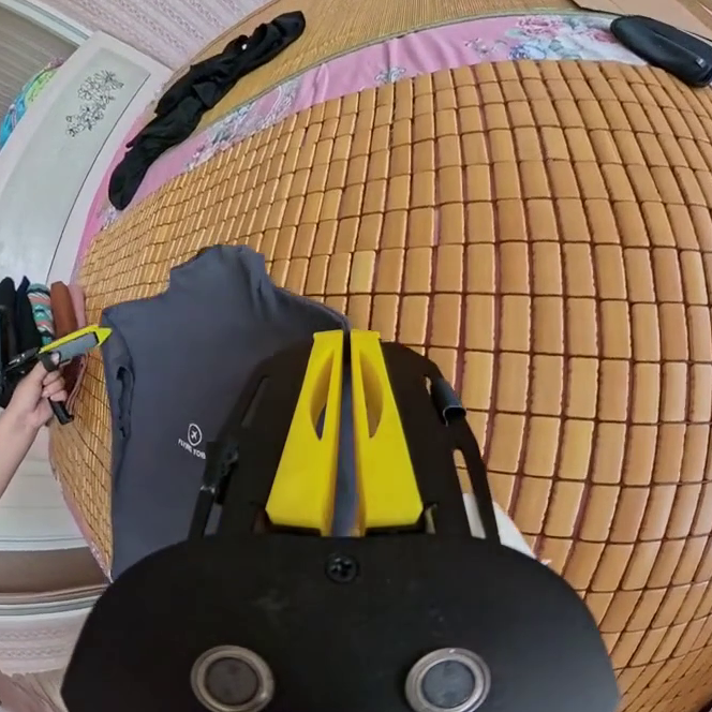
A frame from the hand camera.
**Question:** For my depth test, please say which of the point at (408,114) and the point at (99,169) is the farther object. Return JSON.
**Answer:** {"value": "point at (99,169)"}

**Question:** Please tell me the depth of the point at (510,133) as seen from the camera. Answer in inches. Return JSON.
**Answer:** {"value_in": 6.7}

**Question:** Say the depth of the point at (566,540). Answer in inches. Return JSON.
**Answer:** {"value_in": 5.0}

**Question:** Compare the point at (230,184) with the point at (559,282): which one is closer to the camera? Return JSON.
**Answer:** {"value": "point at (559,282)"}

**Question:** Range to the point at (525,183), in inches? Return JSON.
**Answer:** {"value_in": 6.4}

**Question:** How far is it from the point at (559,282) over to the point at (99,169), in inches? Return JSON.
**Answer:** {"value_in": 53.2}

